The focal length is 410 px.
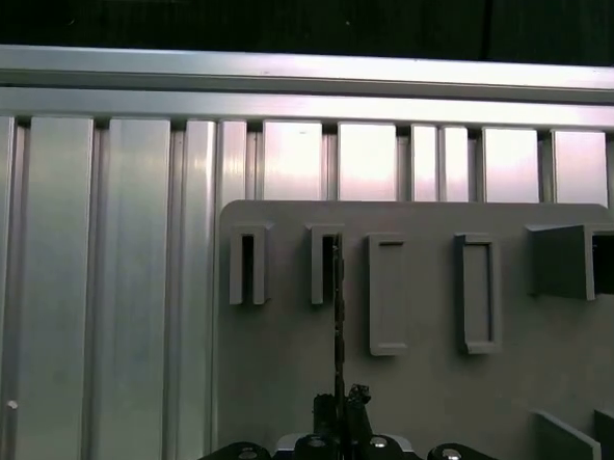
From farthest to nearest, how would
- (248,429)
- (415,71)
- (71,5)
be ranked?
(71,5) > (415,71) > (248,429)

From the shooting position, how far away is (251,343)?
20.2 cm

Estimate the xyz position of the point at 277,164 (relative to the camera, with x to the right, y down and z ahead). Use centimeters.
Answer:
(-1.5, -3.4, 21.4)

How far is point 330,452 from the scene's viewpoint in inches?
4.29

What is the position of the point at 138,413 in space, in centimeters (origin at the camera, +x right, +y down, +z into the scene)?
(-8.3, 9.1, 20.2)

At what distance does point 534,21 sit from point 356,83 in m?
1.15

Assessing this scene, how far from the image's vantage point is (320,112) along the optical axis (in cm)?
21.7

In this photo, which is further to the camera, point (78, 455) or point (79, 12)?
point (79, 12)

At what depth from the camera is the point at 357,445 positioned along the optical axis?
118 millimetres

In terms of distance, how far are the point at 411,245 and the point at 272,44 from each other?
96.2 centimetres

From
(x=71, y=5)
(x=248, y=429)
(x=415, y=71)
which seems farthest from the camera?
(x=71, y=5)

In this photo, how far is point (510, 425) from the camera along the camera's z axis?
0.20 m

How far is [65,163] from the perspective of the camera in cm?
20.8

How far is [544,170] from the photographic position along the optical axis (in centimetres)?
22.6

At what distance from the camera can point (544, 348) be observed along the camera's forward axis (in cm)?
20.9

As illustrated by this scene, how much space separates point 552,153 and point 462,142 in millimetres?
52

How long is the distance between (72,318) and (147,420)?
0.06m

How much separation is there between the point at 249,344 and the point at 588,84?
23.1cm

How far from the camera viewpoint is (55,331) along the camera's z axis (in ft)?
0.66

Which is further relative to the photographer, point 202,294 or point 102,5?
point 102,5

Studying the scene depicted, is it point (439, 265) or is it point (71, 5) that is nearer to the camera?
point (439, 265)

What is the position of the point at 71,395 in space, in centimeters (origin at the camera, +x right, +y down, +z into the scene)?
(-11.6, 8.1, 20.0)

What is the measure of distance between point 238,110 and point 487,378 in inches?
7.39
